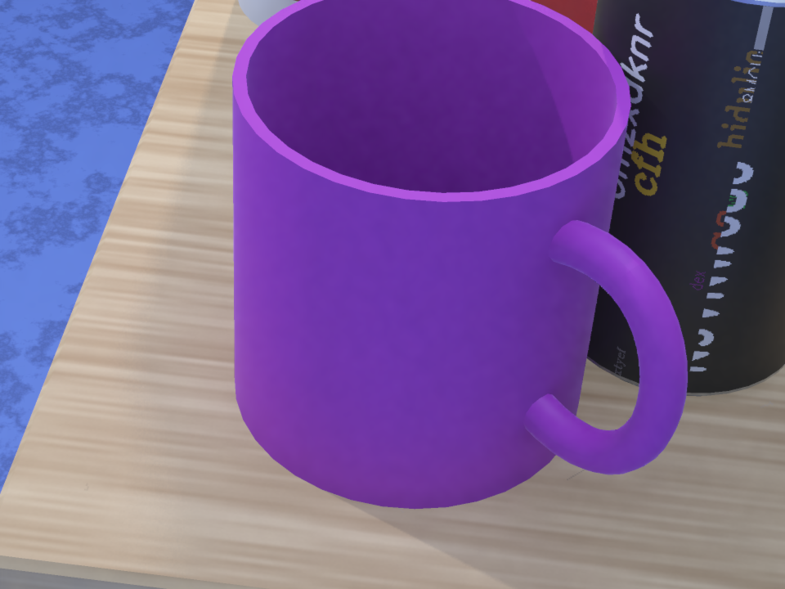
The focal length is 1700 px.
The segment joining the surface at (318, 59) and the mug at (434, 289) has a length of 0.081 m.
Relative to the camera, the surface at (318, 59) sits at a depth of 0.409 m.
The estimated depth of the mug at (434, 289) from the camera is 0.357 m.
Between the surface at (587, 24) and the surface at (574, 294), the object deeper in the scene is the surface at (587, 24).
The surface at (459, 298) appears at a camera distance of 0.360 m.
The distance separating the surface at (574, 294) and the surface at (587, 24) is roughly 0.194 m.
